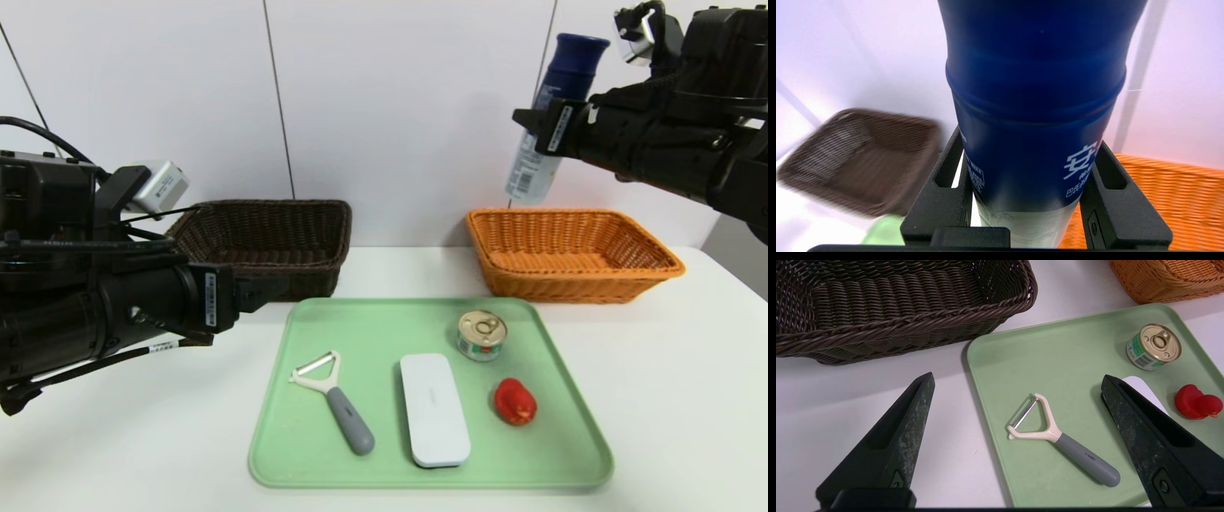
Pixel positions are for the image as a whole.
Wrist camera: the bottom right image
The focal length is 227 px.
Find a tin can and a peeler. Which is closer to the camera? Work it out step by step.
Tin can: at (1154, 346), depth ≈ 32.8 cm
Peeler: at (1053, 431), depth ≈ 27.7 cm
Compare the depths: 27.7 < 32.8
Answer: peeler
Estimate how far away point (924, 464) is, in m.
0.26
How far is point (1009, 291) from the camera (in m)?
0.28
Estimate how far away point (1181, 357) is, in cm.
37.2
